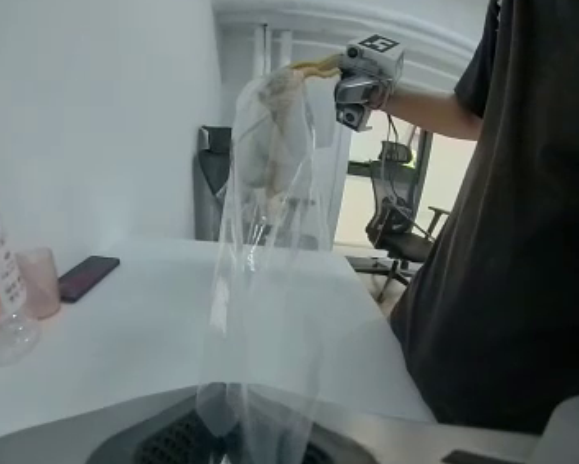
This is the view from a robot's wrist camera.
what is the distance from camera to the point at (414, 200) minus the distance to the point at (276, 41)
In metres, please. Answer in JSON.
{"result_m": 0.84}
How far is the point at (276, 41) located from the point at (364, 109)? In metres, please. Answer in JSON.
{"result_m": 1.97}
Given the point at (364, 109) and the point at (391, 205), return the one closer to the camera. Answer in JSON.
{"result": "point at (364, 109)"}
